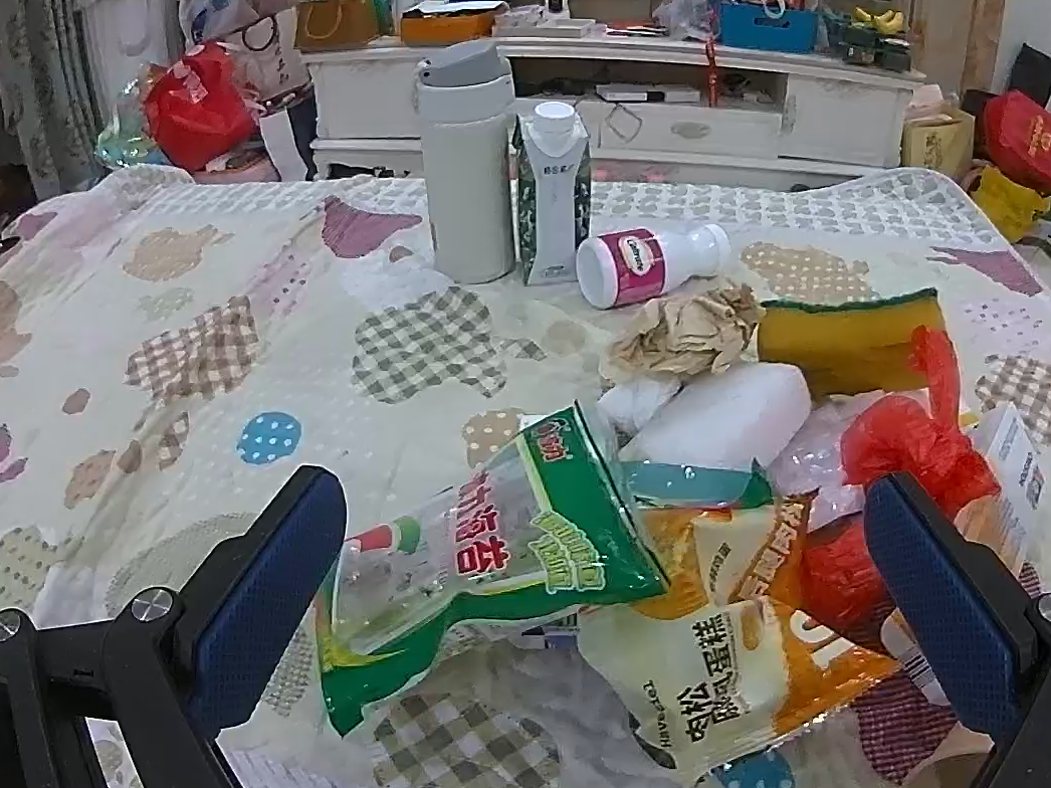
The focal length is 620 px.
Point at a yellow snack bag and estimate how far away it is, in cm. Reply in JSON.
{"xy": [715, 664], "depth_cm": 16.4}
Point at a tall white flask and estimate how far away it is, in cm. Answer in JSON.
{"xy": [464, 84], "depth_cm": 38.3}
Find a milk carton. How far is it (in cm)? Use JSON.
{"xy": [549, 139], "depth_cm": 40.2}
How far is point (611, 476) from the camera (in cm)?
22.3
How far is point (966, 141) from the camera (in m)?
1.718
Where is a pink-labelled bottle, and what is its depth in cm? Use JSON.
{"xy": [632, 265], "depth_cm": 41.3}
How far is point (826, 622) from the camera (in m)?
0.206
